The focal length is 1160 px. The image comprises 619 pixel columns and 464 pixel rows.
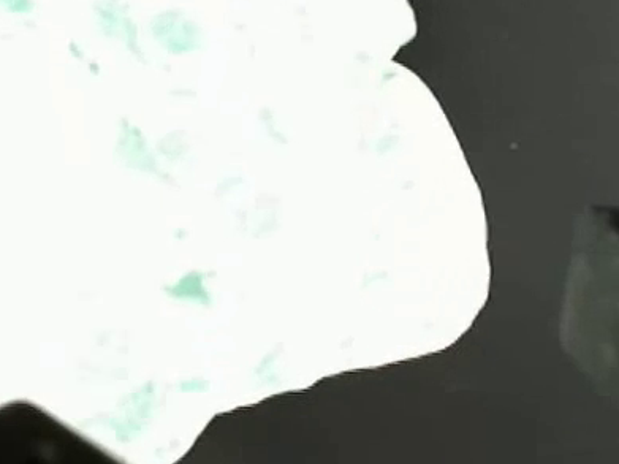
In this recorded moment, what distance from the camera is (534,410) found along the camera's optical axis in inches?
14.02

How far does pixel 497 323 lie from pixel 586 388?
3.1 cm

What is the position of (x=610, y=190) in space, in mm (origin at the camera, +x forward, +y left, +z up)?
(324, -75, 12)

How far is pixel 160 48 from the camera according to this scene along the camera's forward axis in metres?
0.302

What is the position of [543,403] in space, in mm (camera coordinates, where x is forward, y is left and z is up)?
(355, -62, -47)

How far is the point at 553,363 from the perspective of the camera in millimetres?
349

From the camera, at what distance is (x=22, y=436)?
0.094 m

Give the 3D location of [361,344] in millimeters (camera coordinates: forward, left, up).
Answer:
(346, -13, -31)

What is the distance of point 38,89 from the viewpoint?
306 mm

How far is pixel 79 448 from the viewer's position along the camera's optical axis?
94mm

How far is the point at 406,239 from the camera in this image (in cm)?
33.0

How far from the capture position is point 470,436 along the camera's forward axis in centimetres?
36.1

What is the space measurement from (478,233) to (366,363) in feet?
0.167

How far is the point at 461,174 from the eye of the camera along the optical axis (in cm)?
32.1
